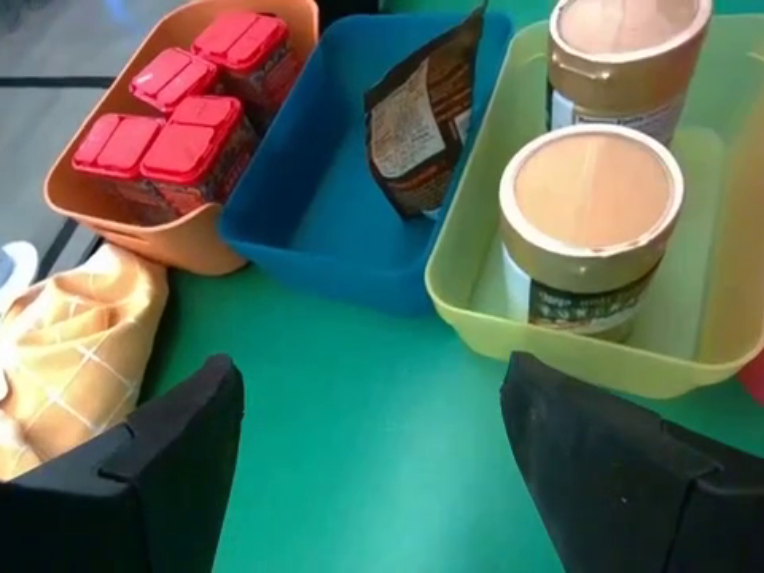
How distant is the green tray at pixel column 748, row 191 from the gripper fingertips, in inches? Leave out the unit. 9.3
